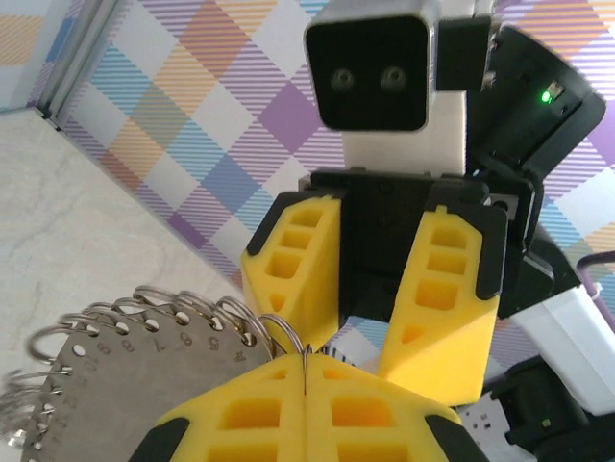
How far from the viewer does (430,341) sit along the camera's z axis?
0.303 feet

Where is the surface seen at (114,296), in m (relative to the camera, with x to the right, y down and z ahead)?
(-0.273, 0.094, 0.547)

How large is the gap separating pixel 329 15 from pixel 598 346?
12.53 inches

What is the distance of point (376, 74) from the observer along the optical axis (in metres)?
0.13

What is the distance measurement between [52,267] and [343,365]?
21.64 inches

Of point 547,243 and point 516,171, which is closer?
point 516,171

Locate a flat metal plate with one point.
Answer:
(125,371)

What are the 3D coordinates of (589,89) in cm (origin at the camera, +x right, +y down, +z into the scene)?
(14.1, -7.0, 18.3)

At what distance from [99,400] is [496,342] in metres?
0.81

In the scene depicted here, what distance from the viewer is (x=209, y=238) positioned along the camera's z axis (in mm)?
785

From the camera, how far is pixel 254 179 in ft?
2.32

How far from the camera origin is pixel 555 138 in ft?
0.65

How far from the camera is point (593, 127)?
199 millimetres

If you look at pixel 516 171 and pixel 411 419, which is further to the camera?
pixel 516 171

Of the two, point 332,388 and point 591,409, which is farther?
point 591,409

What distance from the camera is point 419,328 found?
0.10 metres

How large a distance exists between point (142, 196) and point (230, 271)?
9.34 inches

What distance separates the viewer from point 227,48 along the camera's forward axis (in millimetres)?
609

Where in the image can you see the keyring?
(223,313)
